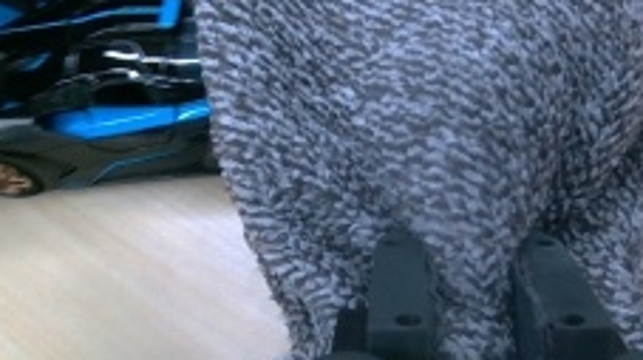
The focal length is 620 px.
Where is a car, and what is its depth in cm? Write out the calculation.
Pixel: (100, 120)
Edges: (24, 12), (47, 189)
Size in the image = sqrt((47 - 24)^2 + (189 - 12)^2) = 178 px
Physical size ≈ 5.1 cm
Distance from the camera = focal length * physical size / size in the image = 620 * 5.1 / 178 = 17.8 cm
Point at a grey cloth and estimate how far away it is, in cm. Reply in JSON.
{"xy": [443, 38], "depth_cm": 9.6}
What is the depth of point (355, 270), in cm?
9.9
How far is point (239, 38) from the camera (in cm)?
9.7
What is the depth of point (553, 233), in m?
0.11
